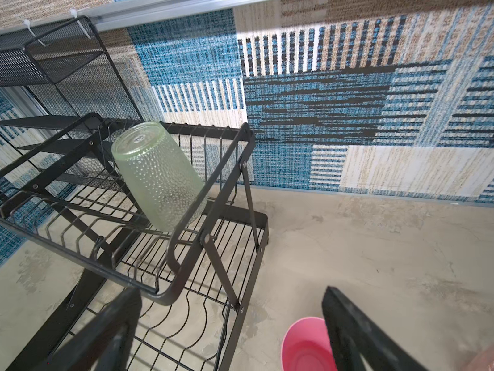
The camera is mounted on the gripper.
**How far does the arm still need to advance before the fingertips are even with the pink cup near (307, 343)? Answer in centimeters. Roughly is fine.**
11

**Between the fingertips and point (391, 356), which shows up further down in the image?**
point (391, 356)

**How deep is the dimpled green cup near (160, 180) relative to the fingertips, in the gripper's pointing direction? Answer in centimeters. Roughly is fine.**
12

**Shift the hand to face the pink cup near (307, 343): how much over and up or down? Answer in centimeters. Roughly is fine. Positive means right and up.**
11, -24

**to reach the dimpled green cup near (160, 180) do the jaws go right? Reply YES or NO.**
NO

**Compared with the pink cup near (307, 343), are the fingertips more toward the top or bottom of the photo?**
top

